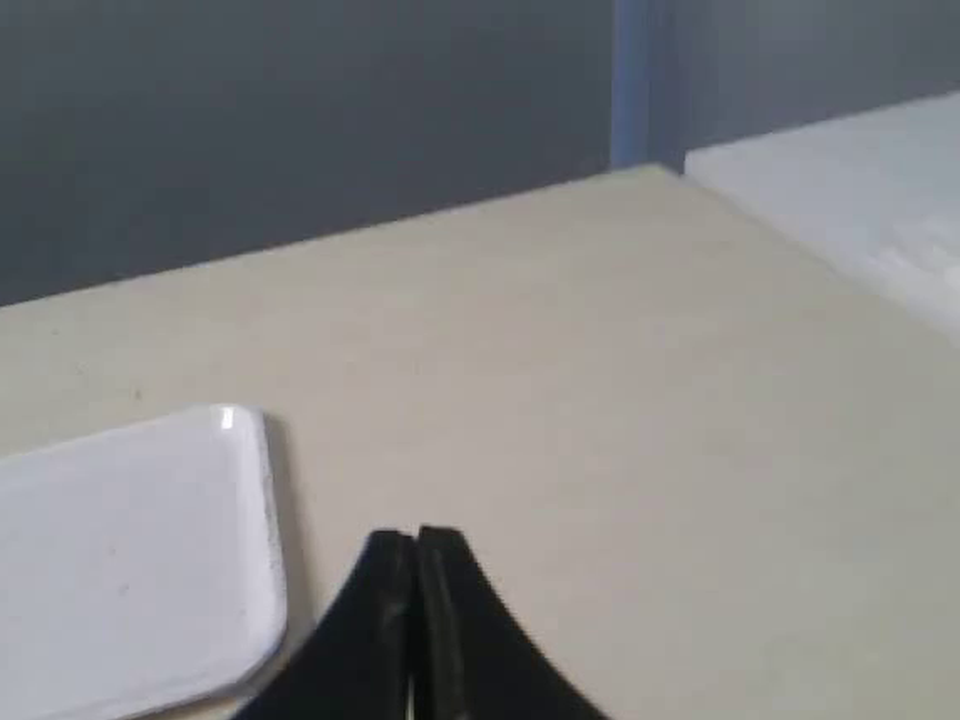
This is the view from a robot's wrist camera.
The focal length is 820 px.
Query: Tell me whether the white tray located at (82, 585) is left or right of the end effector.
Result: Left.
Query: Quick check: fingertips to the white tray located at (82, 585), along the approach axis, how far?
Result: 0.222 m.
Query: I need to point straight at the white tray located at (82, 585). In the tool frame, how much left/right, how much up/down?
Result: Left 0.152 m, then down 0.154 m.
